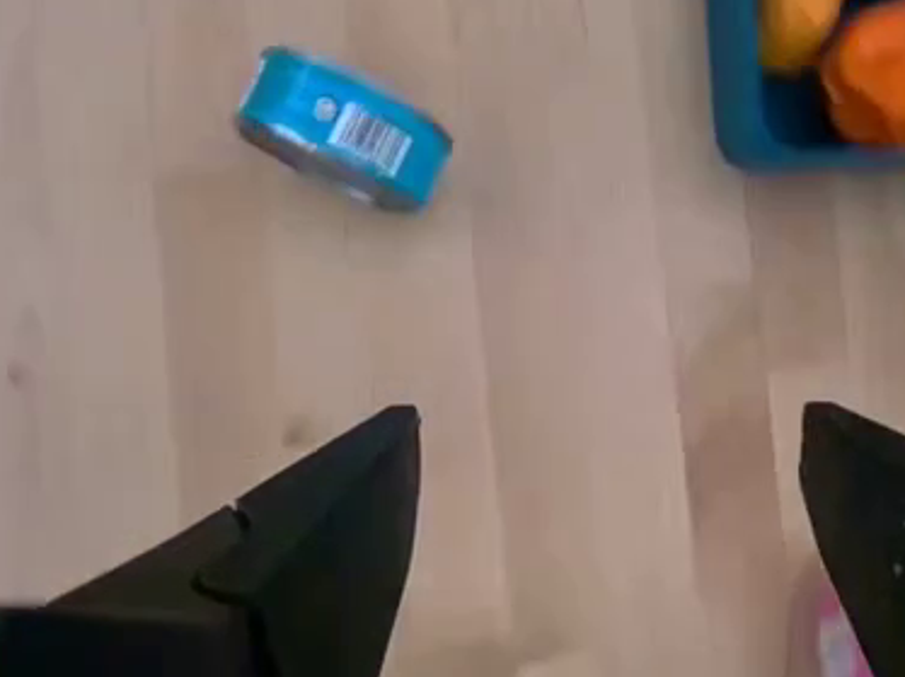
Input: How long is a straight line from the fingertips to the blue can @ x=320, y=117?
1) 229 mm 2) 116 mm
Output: 1)
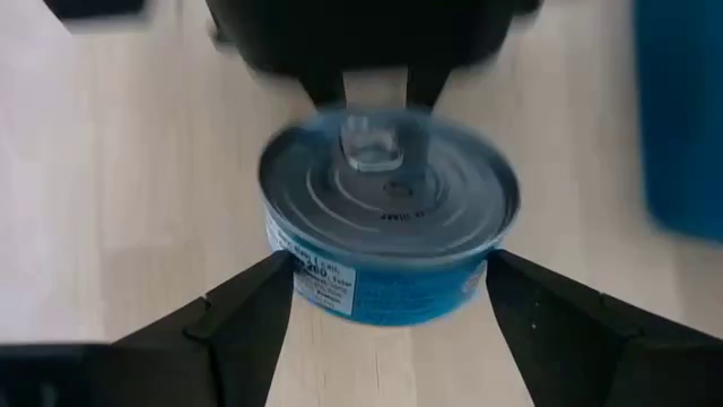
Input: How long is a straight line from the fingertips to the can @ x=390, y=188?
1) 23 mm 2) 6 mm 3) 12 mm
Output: 1)
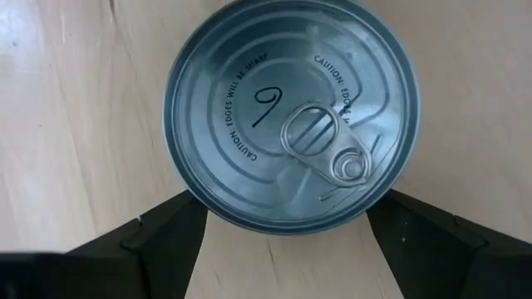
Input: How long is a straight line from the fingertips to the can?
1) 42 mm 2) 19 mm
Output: 1)
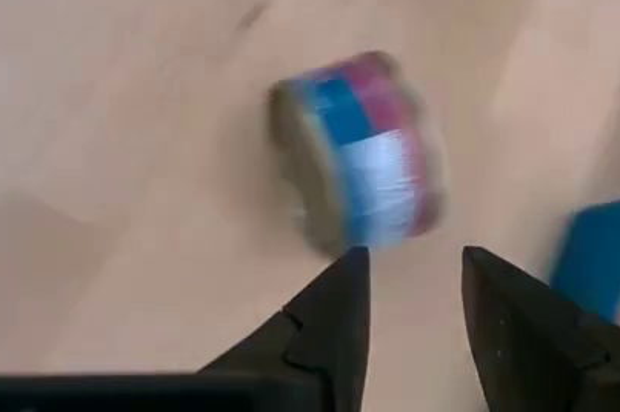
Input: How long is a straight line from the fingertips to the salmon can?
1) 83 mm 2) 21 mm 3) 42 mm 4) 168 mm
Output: 1)
